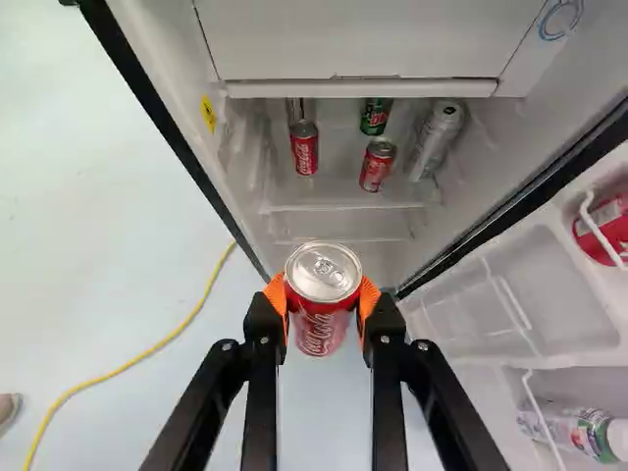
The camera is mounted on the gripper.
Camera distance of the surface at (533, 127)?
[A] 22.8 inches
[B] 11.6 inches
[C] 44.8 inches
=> B
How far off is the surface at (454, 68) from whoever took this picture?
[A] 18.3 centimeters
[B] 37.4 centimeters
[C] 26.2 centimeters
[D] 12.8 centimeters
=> C
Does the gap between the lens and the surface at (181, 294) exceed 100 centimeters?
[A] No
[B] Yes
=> A
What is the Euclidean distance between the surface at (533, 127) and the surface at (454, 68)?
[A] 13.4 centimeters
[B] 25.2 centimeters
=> A
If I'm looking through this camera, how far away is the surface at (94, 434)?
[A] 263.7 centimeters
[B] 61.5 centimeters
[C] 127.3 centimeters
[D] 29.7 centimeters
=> B
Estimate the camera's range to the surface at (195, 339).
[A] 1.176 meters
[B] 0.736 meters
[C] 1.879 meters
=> B
